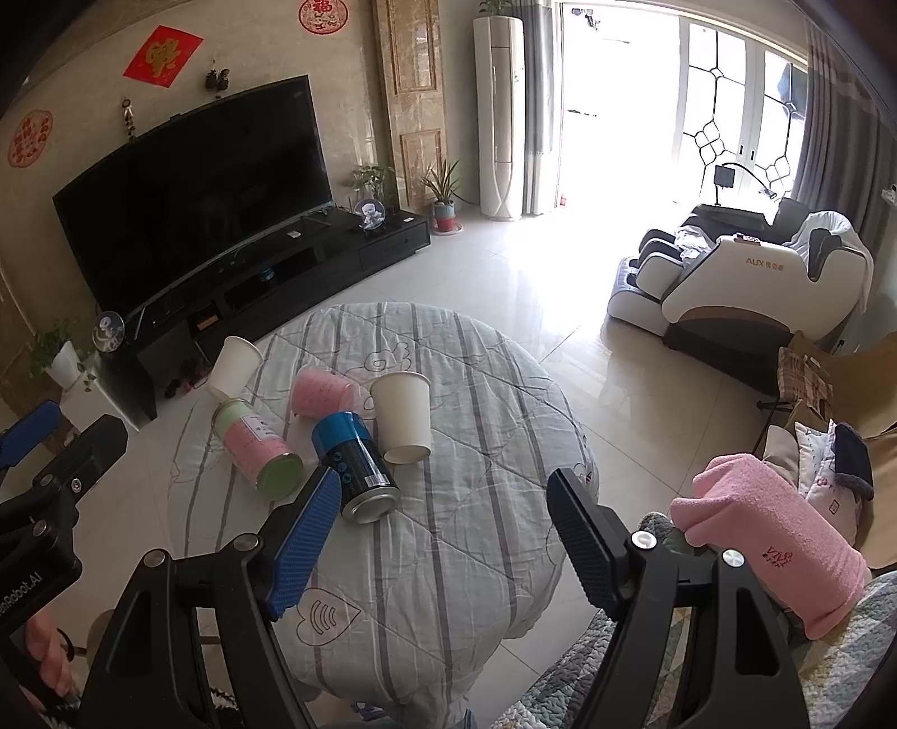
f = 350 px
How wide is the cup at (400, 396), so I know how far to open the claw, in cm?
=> 5.8 centimetres
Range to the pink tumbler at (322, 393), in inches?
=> 15.6 inches
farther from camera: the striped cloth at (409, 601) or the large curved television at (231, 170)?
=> the large curved television
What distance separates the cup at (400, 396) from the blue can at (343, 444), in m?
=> 0.081 metres
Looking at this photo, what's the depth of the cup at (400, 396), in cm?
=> 37.4 centimetres
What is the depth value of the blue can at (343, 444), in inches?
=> 13.3 inches
